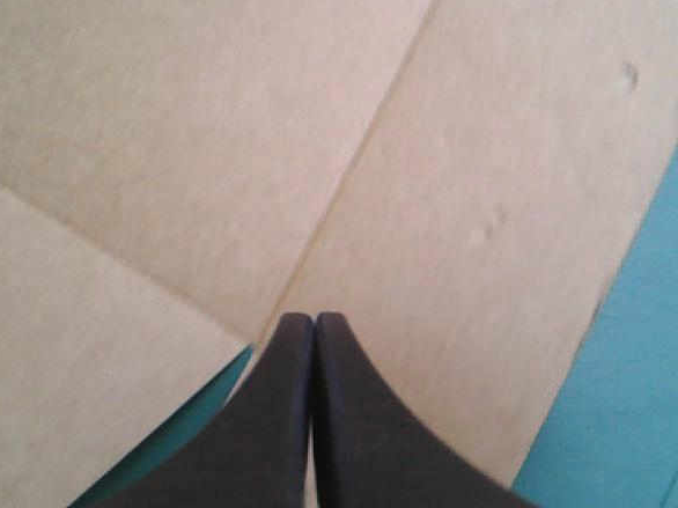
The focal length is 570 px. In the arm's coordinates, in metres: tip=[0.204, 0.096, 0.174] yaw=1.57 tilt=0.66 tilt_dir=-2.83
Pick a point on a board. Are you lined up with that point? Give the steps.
Board: pixel (168, 126)
Where the gripper would land if lowered vertically: (366, 355)
Gap right in the image ≈ -0.084 m
Gap up in the image ≈ 0.094 m
Image right, in the arm's axes = (cos(yaw), sin(yaw)) = (cos(1.57), sin(1.57)) = (0.001, 1.000)
Image up, in the arm's axes = (-sin(yaw), cos(yaw)) = (-1.000, 0.001)
Move = gap right · image right + gap up · image up = -0.084 · (0.001, 1.000) + 0.094 · (-1.000, 0.001) = (-0.094, -0.084) m
New position = tip + move = (0.204, 0.096) + (-0.094, -0.084) = (0.110, 0.012) m
Length of the move = √((-0.094)² + (-0.084)²) = 0.126 m
Lined up (within 0.02 m)? 0.126 ≥ 0.02, so no
